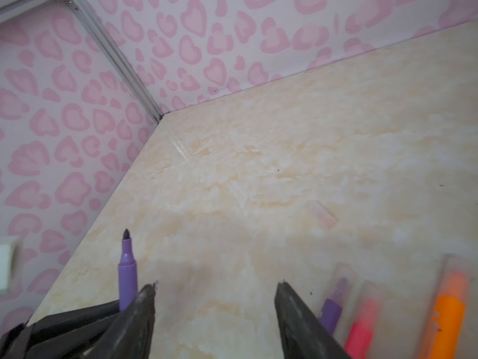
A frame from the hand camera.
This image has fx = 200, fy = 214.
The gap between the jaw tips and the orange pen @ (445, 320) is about 20 cm.
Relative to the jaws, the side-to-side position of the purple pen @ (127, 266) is 7 cm left.
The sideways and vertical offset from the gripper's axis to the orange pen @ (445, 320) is 18 cm right and 7 cm down.
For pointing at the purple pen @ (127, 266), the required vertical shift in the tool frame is down.
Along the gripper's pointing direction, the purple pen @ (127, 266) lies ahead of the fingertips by 6 cm.
